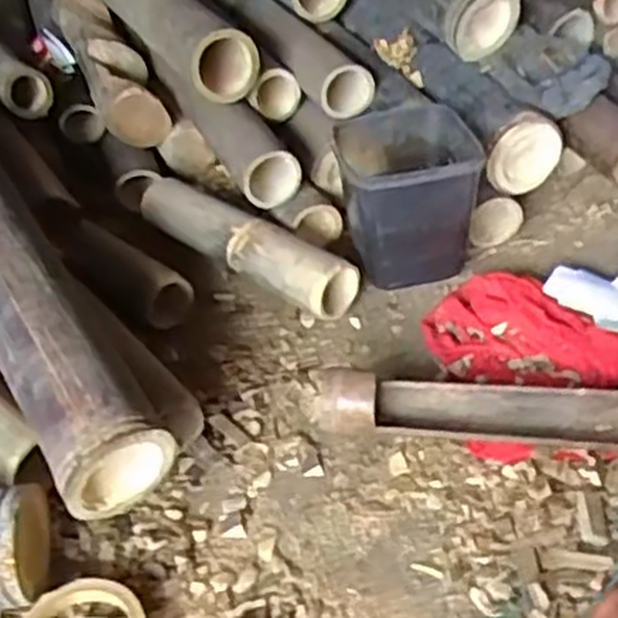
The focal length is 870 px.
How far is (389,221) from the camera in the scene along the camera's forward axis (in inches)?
27.53

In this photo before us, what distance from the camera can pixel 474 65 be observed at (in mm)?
827

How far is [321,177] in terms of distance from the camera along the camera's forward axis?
0.826 meters

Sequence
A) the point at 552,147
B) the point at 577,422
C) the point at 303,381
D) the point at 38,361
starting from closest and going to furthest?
the point at 38,361
the point at 577,422
the point at 303,381
the point at 552,147

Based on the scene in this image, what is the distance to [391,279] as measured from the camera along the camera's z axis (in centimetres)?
76.5

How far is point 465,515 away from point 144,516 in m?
0.220

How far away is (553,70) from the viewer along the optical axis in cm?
80.8

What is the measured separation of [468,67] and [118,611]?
0.571m

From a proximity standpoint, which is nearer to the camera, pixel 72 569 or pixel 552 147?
pixel 72 569

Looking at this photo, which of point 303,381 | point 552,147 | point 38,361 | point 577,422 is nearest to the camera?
point 38,361

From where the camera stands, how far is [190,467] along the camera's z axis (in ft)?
2.106

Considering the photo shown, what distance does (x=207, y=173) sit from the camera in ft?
3.052

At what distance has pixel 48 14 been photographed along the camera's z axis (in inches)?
41.91

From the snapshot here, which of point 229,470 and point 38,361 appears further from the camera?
point 229,470

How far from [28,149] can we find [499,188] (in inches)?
17.14

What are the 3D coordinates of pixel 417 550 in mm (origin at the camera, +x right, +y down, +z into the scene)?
(71, 158, 577)

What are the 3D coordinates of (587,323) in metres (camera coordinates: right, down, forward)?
(0.219, 0.011, 0.693)

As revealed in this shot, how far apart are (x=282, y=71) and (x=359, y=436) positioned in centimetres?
39.0

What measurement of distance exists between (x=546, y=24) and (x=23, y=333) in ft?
1.929

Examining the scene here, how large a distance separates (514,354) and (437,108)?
9.19 inches

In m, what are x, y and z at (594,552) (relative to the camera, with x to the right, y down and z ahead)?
(0.180, 0.153, 0.559)

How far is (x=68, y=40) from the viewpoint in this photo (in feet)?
3.239
